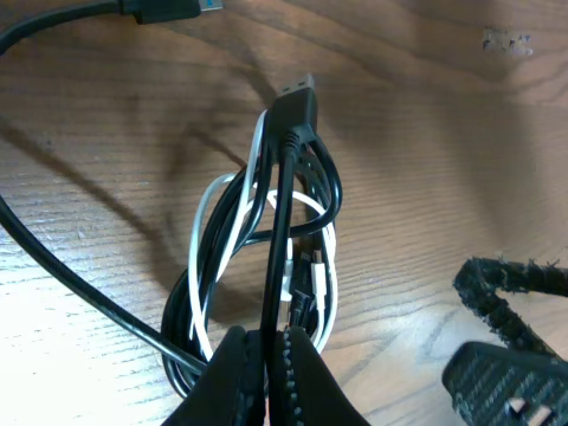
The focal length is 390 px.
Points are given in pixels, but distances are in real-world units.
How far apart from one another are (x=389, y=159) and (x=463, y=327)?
20.0 cm

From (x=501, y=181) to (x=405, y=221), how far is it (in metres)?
0.135

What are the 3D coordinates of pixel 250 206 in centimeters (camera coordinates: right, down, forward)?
(-1.3, -0.2, 14.3)

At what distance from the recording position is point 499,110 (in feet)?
1.076

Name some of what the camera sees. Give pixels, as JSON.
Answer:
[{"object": "plug", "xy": [294, 96]}, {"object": "black cable", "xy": [5, 225]}, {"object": "white cable", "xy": [194, 253]}]

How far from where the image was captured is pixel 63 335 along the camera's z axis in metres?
0.156

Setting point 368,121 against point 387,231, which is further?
point 387,231

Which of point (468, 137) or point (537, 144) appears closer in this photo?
point (468, 137)

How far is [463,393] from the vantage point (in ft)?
0.343

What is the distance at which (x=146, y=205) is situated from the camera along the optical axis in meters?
0.167

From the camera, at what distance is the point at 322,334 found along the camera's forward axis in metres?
0.202

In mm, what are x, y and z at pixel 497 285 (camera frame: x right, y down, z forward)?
(87, 30, 160)

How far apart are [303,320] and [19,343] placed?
0.418 ft

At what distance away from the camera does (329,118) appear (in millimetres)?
220

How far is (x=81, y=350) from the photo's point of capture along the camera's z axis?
0.161 m

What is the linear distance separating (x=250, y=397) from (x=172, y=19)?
15.0cm

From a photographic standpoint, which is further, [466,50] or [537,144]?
[537,144]

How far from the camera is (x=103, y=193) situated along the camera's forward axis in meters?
0.155
